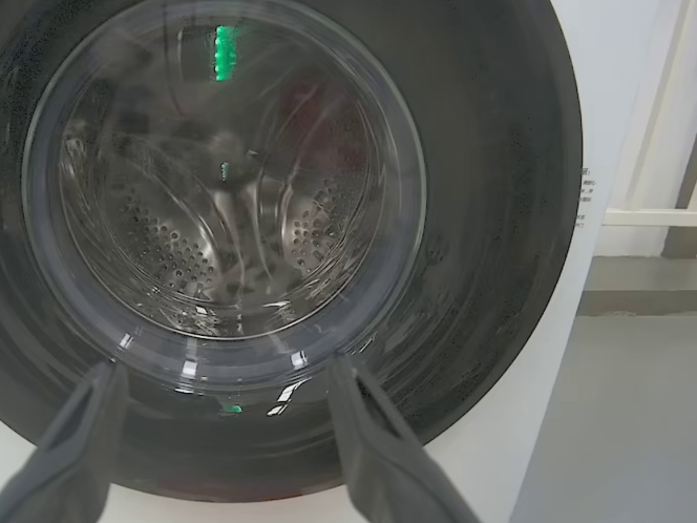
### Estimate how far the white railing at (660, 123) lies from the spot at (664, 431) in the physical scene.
Roughly 72.4 cm

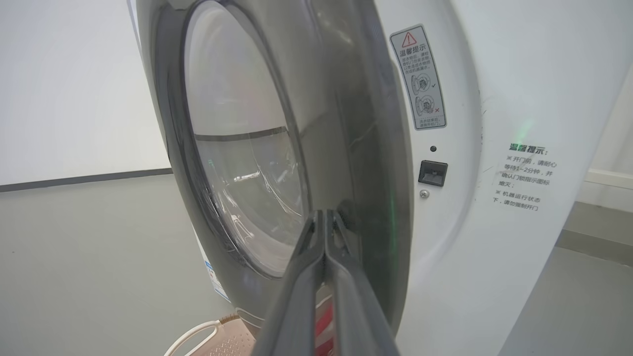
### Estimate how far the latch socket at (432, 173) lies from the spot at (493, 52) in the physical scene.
Roughly 8.3 cm

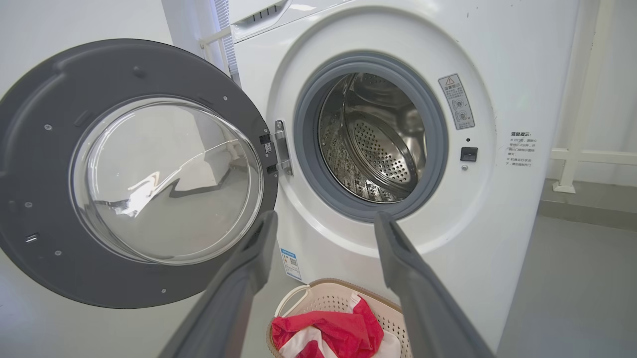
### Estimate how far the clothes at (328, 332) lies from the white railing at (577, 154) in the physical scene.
Roughly 96.5 cm

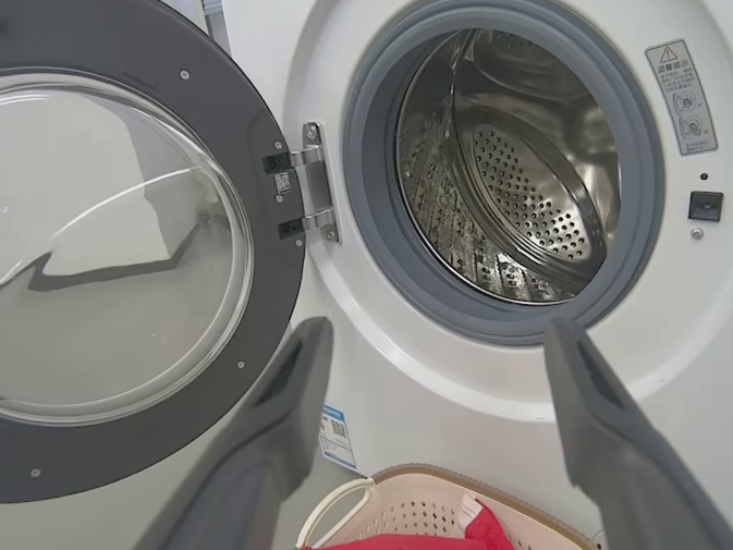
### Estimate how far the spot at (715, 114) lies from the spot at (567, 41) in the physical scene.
Roughly 11.2 cm

